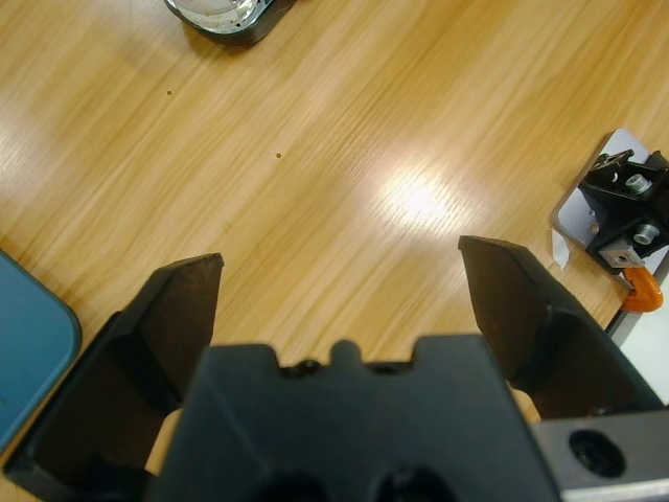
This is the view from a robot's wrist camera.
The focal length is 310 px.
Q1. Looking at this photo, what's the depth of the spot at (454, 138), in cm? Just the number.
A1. 27.1

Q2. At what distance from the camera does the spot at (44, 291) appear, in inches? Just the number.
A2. 9.4

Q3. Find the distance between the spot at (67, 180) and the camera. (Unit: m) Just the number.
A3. 0.243

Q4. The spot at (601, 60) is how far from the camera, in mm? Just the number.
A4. 282

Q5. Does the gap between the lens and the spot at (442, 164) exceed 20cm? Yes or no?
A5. Yes.

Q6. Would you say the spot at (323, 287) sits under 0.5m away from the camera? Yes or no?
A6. Yes.

